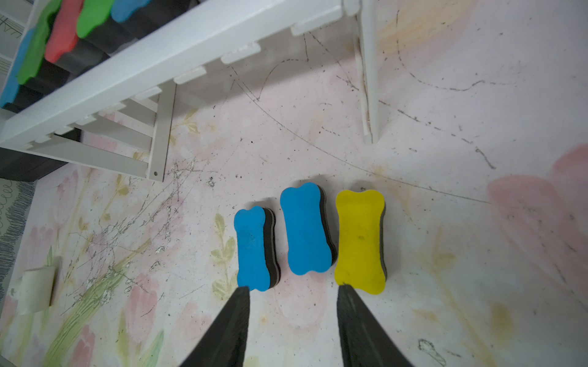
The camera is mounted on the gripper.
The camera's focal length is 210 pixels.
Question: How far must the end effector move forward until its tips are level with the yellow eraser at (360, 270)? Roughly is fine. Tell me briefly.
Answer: I'd say 5 centimeters.

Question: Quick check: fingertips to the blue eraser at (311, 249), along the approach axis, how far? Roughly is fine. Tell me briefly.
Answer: Approx. 7 centimeters.

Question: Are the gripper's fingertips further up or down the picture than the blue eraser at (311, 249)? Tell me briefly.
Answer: In the picture, the gripper's fingertips appear further down.

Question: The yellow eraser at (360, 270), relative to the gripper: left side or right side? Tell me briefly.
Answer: Right, that's it.

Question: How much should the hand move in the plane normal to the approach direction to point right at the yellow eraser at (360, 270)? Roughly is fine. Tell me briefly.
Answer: Move the gripper 5 centimeters right and 4 centimeters down.

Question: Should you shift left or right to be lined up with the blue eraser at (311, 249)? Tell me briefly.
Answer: Right for the blue eraser at (311, 249).

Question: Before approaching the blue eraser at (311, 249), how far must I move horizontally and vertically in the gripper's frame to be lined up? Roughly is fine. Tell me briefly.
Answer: It's 2 centimeters right and 4 centimeters down.

